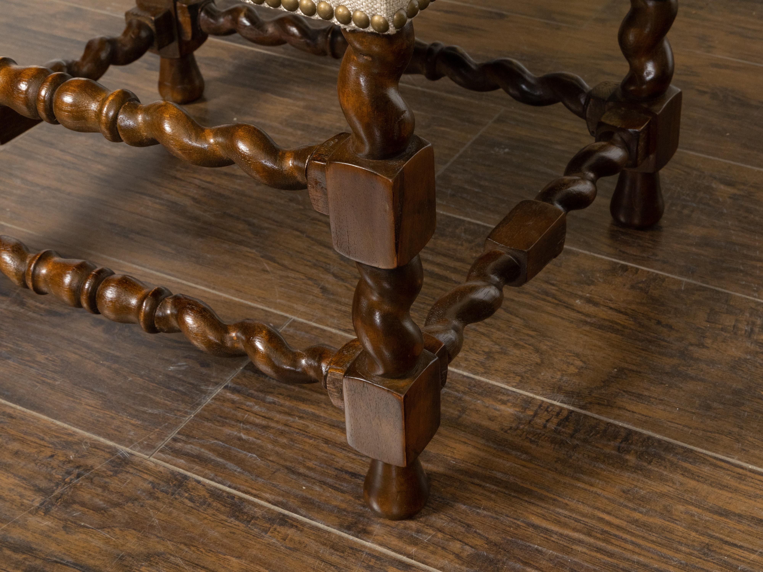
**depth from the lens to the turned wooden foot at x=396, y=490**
Approximately 913 mm.

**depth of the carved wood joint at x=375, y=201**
Approximately 791 mm.

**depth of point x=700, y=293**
Approximately 1102 mm.

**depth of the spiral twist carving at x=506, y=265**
Approximately 990 mm.

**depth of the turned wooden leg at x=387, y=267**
Approximately 807 mm.

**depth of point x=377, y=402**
Approximately 871 mm.

